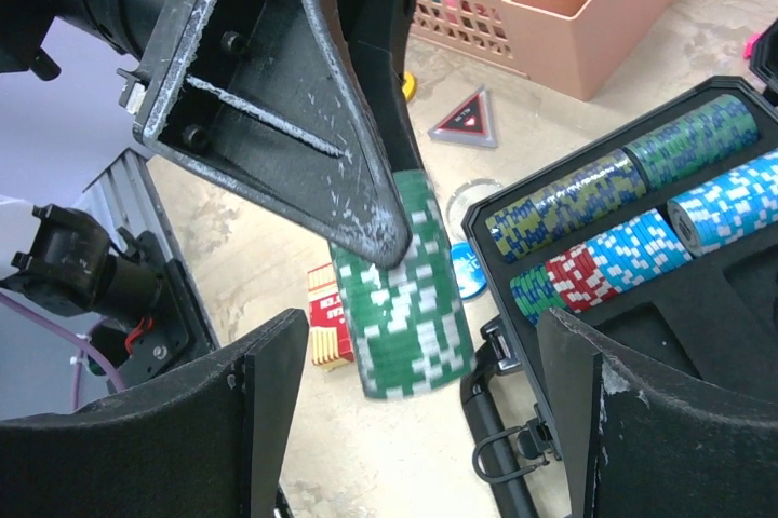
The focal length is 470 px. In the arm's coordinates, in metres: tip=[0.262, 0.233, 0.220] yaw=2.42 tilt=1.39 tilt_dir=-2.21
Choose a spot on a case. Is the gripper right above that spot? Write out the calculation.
Case: pixel (756, 318)
Where the gripper would land: (421, 314)
Offset right in the image ≈ 0.126 m
Offset up in the image ≈ 0.037 m
Image right, in the arm's axes = (cos(yaw), sin(yaw)) = (cos(2.42), sin(2.42)) = (-0.751, 0.661)
Image up, in the arm's axes = (-sin(yaw), cos(yaw)) = (-0.661, -0.751)
Move = offset right · image right + offset up · image up = 0.126 · (-0.751, 0.661) + 0.037 · (-0.661, -0.751) = (-0.119, 0.055) m
Goal = tip + move = (0.262, 0.233) + (-0.119, 0.055) = (0.143, 0.288) m
Distance to move = √((-0.119)² + 0.055²) = 0.131 m
Lined up (within 0.02 m)? 0.131 ≥ 0.02, so no
